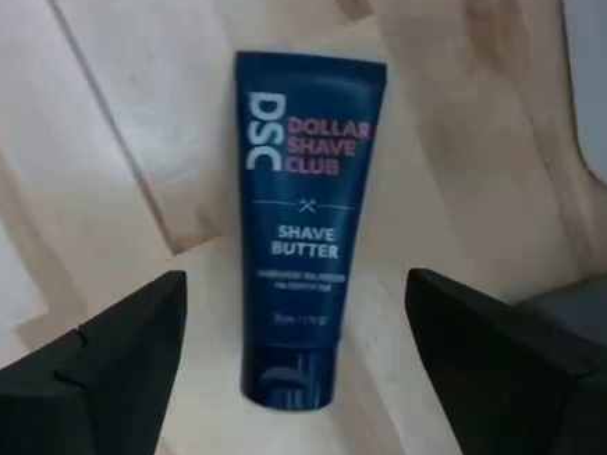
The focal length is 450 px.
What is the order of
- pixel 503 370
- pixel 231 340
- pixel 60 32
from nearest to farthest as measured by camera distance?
pixel 503 370, pixel 60 32, pixel 231 340

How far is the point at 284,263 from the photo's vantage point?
0.132 meters

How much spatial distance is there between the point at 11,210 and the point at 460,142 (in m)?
0.146

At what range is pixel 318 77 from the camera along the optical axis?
0.136 m

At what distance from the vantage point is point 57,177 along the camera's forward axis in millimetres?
135

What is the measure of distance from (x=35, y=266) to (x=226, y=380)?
74 millimetres

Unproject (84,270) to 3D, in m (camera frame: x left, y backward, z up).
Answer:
(0.071, -0.142, -0.014)

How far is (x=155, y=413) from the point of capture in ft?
0.274

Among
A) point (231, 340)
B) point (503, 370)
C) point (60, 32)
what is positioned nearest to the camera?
point (503, 370)

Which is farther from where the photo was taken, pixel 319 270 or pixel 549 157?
pixel 549 157

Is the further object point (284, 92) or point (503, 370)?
point (284, 92)

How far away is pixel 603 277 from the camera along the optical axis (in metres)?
0.167

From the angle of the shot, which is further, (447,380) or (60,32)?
(60,32)

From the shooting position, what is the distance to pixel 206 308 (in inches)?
5.95

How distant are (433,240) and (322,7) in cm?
8.4

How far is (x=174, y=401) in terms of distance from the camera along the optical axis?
156 mm

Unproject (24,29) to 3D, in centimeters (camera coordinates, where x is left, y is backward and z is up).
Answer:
(8.2, -12.5, 5.8)

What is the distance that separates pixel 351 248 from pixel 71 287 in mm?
91

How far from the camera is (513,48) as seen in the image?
0.151m

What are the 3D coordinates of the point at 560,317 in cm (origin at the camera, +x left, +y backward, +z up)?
(-8.3, -15.6, -3.0)

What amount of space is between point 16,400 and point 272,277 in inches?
3.61

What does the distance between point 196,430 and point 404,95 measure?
5.30 inches

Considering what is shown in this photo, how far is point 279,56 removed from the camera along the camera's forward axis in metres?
0.136
